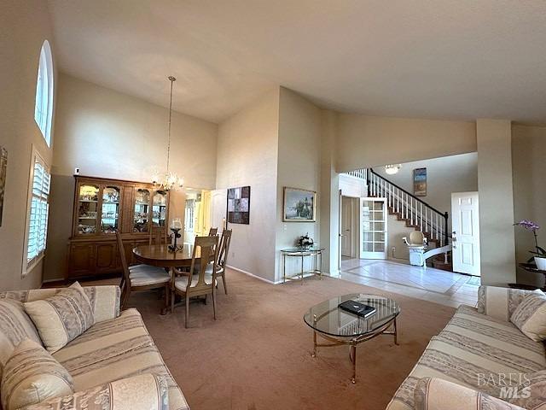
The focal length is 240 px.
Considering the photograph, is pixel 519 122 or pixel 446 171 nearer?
pixel 519 122

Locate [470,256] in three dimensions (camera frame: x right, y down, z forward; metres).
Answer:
(4.61, 1.21, 5.59)

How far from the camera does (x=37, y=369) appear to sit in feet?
3.04

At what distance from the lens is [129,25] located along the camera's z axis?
129 inches

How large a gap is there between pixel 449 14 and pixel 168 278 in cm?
411

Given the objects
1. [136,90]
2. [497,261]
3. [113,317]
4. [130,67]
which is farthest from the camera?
[136,90]

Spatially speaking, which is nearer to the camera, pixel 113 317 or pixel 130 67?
pixel 113 317

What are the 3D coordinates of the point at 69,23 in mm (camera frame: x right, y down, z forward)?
(-2804, -2498, 3297)

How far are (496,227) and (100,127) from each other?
737cm

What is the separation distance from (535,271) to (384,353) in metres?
2.27

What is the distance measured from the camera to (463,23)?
208 centimetres

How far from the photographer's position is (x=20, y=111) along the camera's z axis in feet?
7.24

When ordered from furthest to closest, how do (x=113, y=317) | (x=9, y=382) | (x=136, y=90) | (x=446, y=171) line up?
(x=446, y=171), (x=136, y=90), (x=113, y=317), (x=9, y=382)

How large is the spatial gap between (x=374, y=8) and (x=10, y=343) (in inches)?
139

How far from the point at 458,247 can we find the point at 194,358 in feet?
20.8

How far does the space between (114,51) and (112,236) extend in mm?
3325

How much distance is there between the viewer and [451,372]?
136 cm

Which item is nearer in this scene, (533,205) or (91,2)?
(91,2)

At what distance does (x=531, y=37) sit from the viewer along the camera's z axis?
2047 mm

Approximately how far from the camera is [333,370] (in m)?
2.07

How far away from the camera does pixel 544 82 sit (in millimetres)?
2547

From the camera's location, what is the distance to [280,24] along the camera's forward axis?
2779mm

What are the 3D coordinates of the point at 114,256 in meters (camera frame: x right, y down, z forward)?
(-3.17, 1.03, 4.80)
